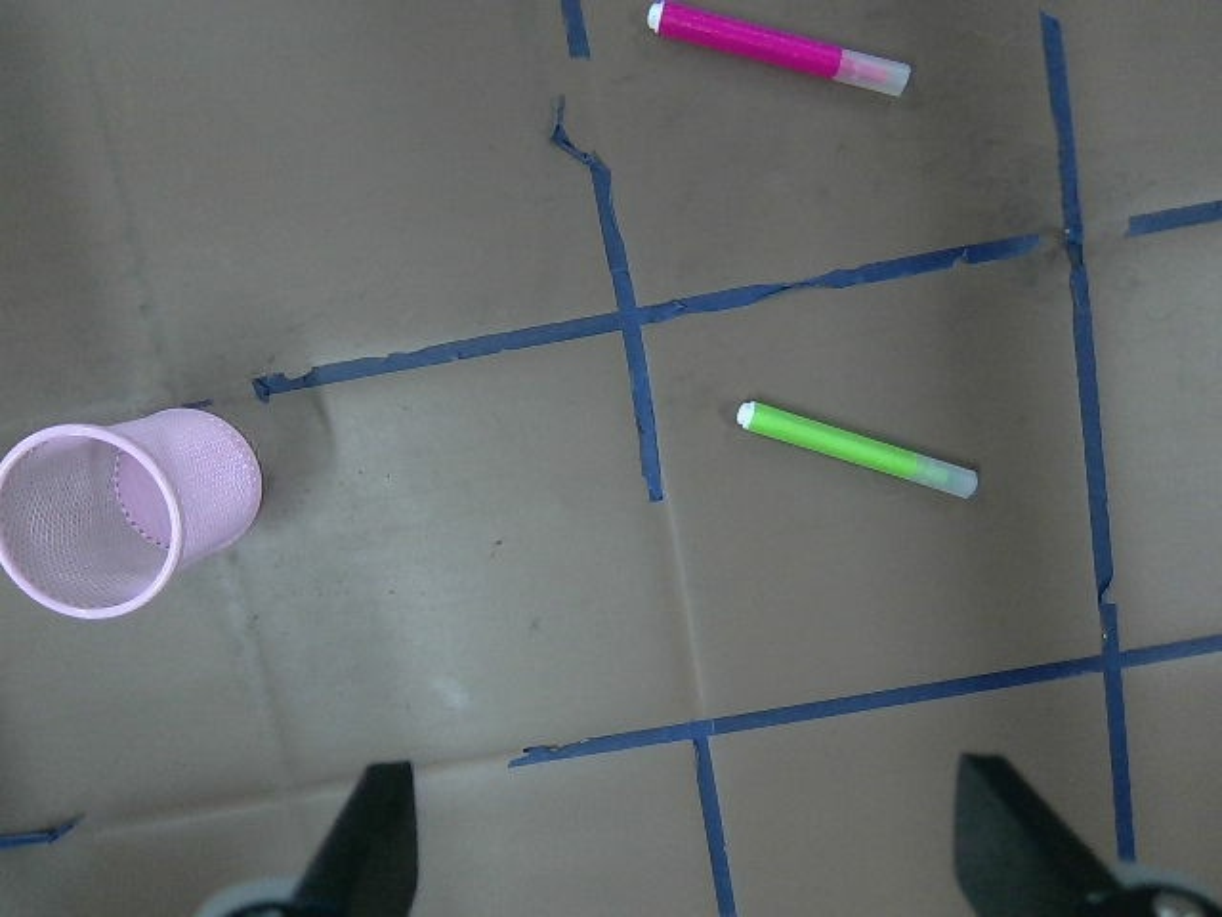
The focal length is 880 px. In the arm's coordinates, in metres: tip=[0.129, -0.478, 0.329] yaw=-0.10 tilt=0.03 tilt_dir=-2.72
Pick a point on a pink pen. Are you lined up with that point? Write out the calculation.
Pink pen: at (791, 52)
Where the gripper would land: (654, 498)
Offset right in the image: about 0.072 m
Offset up in the image: about 0.228 m
Image right, in the arm's axes = (cos(yaw), sin(yaw)) = (cos(-0.10), sin(-0.10)) = (0.995, -0.100)
Image up, in the arm's axes = (-sin(yaw), cos(yaw)) = (0.100, 0.995)
Move = offset right * image right + offset up * image up = 0.072 * (0.995, -0.100) + 0.228 * (0.100, 0.995) = (0.094, 0.220) m
New position = tip + move = (0.129, -0.478) + (0.094, 0.220) = (0.223, -0.258) m
Length of the move = sqrt(0.094^2 + 0.220^2) = 0.239 m
Lined up (within 0.02 m)? 0.239 >= 0.02, so no
